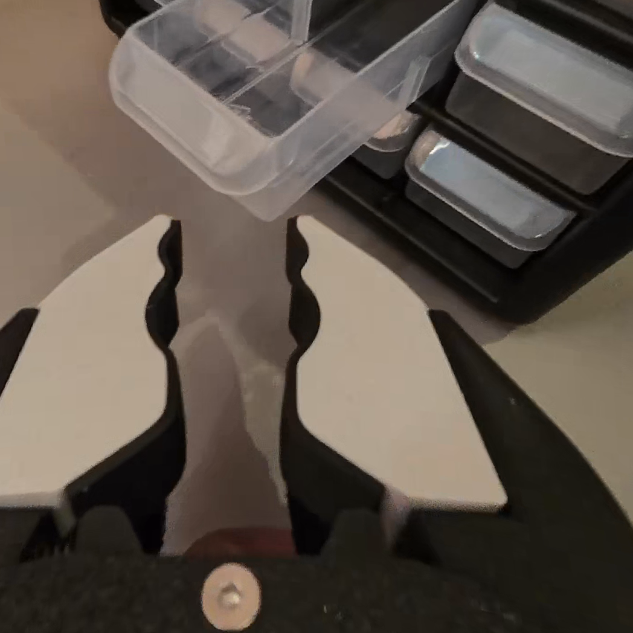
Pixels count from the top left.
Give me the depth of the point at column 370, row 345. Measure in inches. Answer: around 3.5 in
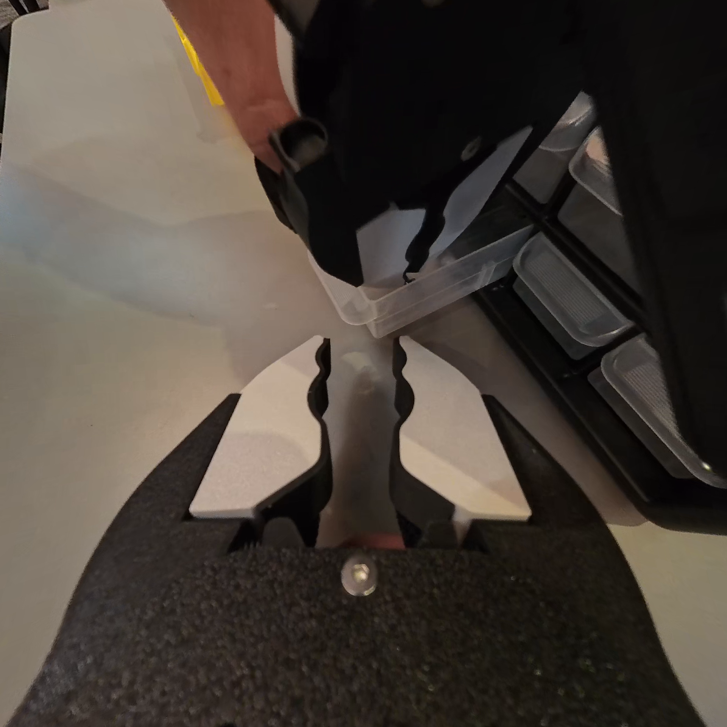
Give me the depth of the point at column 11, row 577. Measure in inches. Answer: around 5.5 in
